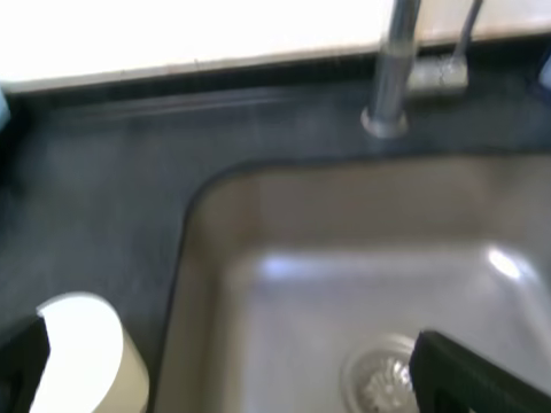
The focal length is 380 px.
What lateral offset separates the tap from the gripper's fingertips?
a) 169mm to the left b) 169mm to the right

b

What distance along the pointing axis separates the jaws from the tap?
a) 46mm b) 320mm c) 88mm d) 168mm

b

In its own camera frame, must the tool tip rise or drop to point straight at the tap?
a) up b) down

a

